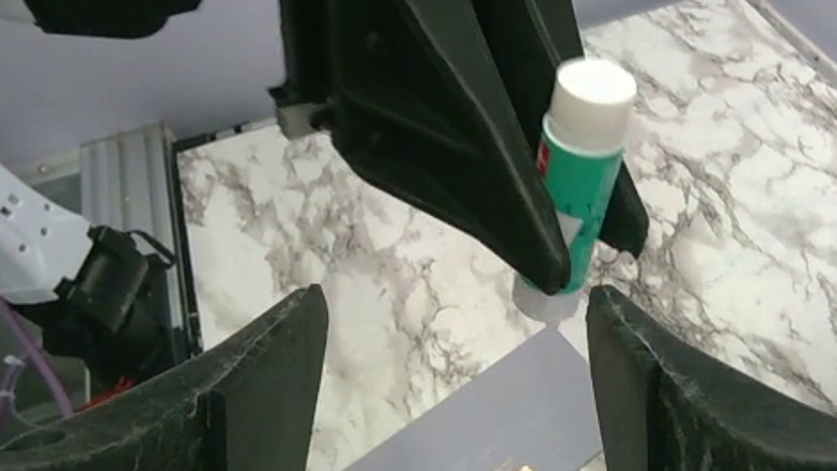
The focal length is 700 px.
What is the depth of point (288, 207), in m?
0.720
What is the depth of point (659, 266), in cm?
64.6
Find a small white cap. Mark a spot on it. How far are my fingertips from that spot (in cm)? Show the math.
Where the fingertips would meet: pixel (454, 300), depth ≈ 14.9 cm
Small white cap: pixel (593, 97), depth ≈ 14.8 cm
Ahead = object depth − fingertip depth = 14.8 − 14.9 = -0.1 cm
Right of the fingertips ≈ 2.9 cm
Down from the fingertips ≈ -4.3 cm
Total distance = √(ahead² + right² + down²) = √((-0.1)² + 2.9² + (-4.3)²) = 5.2 cm
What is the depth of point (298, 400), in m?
0.125
